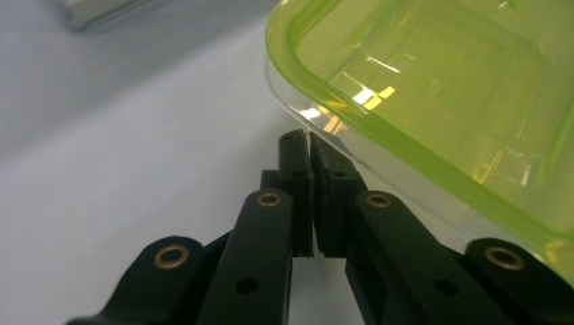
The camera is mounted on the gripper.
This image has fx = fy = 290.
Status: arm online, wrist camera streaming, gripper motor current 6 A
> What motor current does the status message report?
6 A
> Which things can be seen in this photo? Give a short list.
Black gripper, clear container with a green top, white surface
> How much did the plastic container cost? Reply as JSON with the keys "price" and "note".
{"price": null, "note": "The price can't be told from the photo."}
> Quick one: depth of the spot at (354, 95) in cm?
15 centimetres
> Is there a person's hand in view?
No
